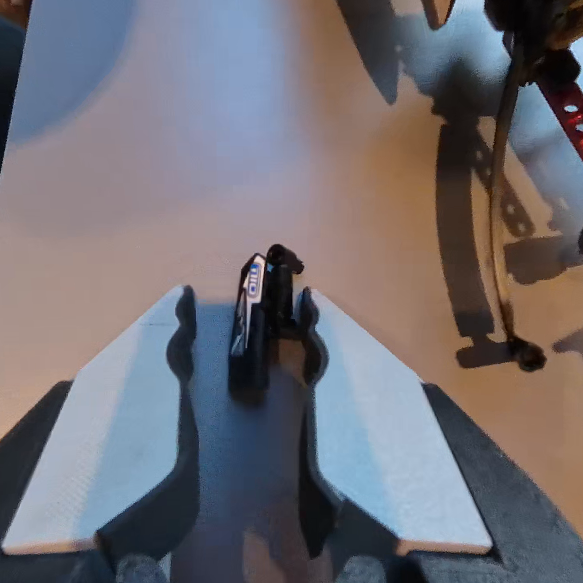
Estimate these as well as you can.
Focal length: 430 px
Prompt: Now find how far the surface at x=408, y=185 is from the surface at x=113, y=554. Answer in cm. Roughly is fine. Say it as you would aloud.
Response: sixteen centimetres

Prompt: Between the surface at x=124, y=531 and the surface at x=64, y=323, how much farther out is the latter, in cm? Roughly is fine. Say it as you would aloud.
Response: nine centimetres

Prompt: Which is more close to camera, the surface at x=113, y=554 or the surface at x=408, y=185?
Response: the surface at x=113, y=554

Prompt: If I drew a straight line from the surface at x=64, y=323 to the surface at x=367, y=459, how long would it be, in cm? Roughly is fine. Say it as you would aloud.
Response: twelve centimetres

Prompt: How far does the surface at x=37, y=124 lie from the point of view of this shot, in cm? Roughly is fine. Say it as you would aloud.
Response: seventeen centimetres

